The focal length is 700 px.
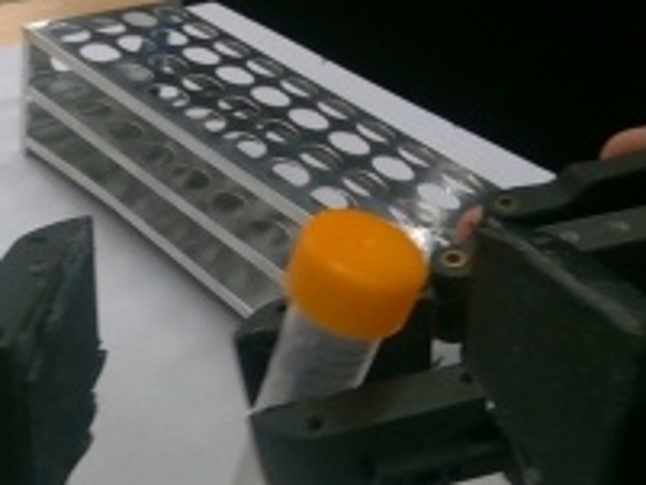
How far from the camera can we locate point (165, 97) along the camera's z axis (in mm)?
303

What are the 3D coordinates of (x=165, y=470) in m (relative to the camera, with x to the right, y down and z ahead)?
(-0.056, 0.082, 0.242)

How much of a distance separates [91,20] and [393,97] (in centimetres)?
27.0

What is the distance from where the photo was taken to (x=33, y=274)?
8.3 cm

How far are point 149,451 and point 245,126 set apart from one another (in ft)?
0.461

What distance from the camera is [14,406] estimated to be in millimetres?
70

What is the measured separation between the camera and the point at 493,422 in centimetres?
12.3

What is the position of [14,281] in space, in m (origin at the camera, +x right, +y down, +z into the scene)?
(-0.038, 0.005, 0.082)

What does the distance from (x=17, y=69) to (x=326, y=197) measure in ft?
0.892

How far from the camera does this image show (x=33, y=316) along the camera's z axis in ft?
0.243

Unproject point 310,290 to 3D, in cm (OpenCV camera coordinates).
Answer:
(-0.2, 0.8, 11.1)

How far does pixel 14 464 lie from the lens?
2.83 inches

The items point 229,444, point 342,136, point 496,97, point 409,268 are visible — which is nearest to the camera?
point 409,268

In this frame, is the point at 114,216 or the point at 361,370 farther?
the point at 114,216

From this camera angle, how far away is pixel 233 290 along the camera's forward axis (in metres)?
0.302

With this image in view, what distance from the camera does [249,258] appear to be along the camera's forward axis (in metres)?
0.286

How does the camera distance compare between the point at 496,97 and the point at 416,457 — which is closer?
the point at 416,457

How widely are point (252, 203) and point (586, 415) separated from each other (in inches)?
9.25

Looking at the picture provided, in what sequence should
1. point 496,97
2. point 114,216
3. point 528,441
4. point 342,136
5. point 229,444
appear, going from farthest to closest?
point 496,97
point 114,216
point 342,136
point 229,444
point 528,441

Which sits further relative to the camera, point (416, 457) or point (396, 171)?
point (396, 171)

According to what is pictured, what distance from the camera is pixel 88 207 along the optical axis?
13.59 inches

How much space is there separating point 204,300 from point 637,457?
0.836ft
